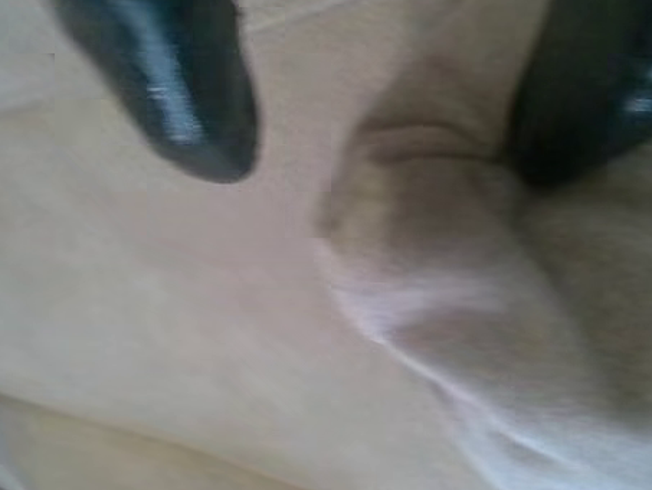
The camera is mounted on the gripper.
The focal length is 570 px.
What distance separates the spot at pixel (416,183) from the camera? 9.0 centimeters
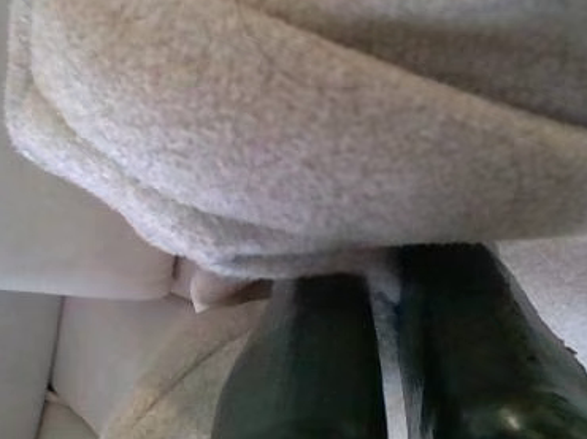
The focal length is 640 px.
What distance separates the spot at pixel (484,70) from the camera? 6.0 centimeters
